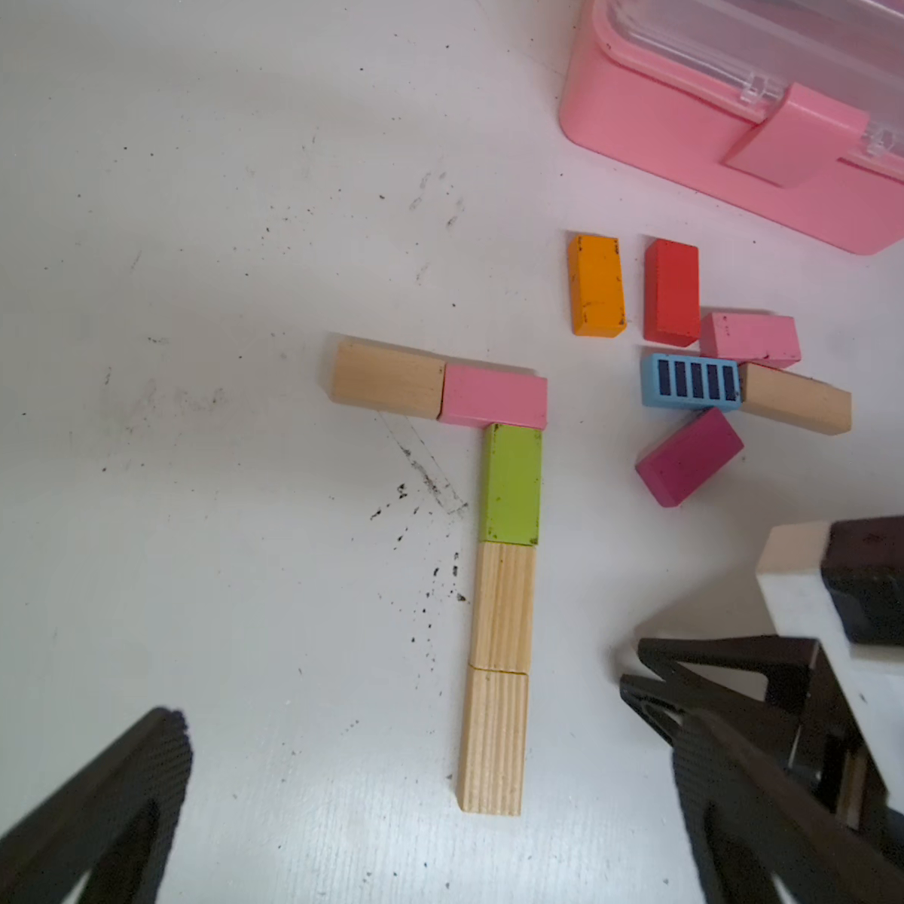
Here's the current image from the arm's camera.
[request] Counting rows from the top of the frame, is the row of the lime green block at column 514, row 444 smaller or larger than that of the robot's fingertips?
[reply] The row number is smaller for the lime green block at column 514, row 444.
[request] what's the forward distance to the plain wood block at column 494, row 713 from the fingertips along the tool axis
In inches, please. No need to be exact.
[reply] 4 inches forward.
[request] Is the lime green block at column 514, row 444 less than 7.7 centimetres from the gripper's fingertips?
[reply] no
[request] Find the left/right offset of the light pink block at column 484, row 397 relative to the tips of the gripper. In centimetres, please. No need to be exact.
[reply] 3 centimetres right.
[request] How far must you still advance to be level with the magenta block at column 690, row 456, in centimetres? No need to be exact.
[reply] That'd be 19 centimetres.
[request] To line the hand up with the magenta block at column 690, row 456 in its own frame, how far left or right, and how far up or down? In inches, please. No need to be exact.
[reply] Shift 6 inches right and 2 inches down.
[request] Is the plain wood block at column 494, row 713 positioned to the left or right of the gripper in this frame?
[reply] It's right for the plain wood block at column 494, row 713.
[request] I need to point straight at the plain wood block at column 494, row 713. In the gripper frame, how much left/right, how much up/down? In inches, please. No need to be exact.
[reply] You'd move 1 inch right and 5 inches down.
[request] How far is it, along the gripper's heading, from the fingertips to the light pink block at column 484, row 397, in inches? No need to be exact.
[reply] I'd say 8 inches.
